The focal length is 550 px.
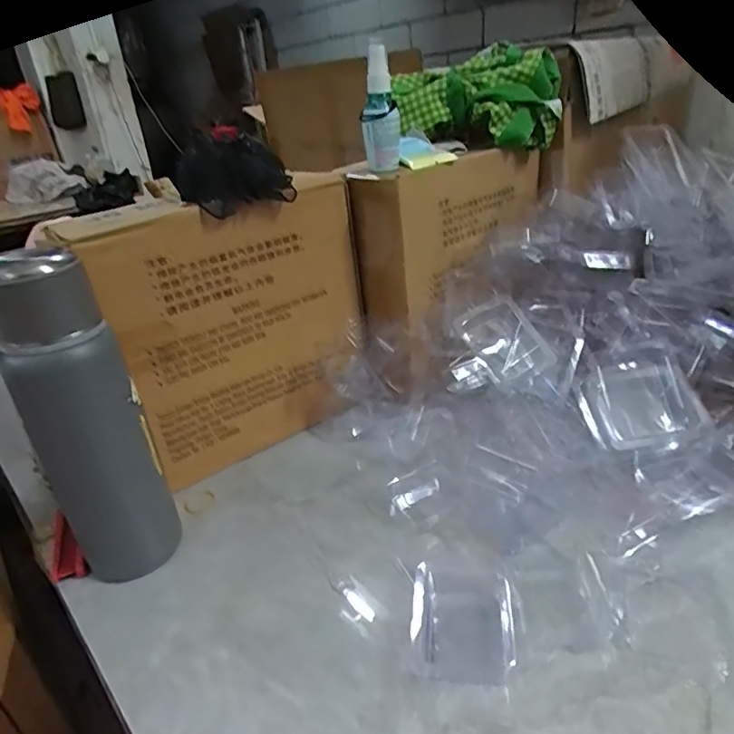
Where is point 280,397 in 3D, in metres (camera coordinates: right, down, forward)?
(-0.098, 0.034, 0.618)

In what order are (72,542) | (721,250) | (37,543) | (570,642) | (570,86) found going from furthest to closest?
(570,86), (721,250), (37,543), (72,542), (570,642)

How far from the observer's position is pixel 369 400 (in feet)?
2.092

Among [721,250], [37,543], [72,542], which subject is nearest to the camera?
[72,542]

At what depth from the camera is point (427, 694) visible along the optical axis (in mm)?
357

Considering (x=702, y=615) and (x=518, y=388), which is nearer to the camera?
(x=702, y=615)

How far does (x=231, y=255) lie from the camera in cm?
52.8

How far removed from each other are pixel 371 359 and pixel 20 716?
0.514 m

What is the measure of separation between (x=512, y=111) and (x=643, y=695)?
1.907 ft

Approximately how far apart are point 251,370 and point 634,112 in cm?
62.3

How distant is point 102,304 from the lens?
535 mm

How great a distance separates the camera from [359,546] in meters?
0.472

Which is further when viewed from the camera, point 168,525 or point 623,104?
point 623,104

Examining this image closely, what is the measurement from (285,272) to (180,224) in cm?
11.4

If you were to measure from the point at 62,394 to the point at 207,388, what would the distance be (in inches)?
6.33

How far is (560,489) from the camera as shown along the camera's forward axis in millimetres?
497

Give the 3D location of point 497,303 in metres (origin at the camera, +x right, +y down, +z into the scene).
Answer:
(0.144, -0.070, 0.603)

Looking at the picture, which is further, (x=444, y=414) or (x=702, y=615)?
(x=444, y=414)

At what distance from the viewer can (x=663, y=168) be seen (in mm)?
623

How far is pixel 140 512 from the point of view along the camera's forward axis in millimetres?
497

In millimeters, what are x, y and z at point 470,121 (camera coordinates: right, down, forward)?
(128, -301, 673)

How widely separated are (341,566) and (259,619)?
0.249ft

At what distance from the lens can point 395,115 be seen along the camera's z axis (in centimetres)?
56.7
